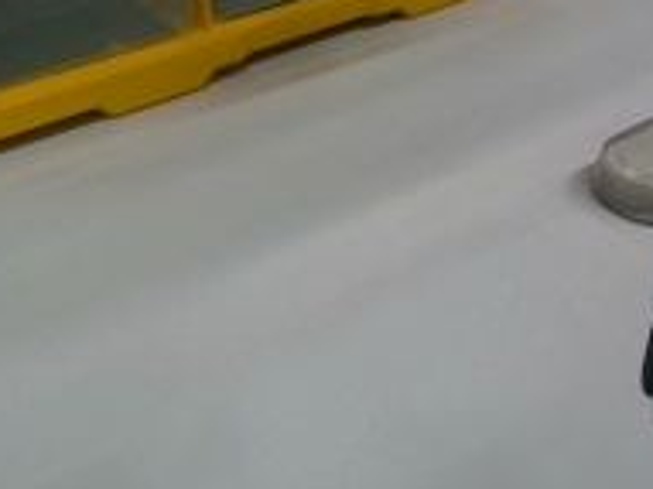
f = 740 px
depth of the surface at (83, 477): 20.0 centimeters
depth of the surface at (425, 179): 31.8 centimeters
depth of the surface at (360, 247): 28.3 centimeters
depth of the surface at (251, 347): 24.1 centimeters
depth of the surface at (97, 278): 26.0 centimeters
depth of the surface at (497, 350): 24.8 centimeters
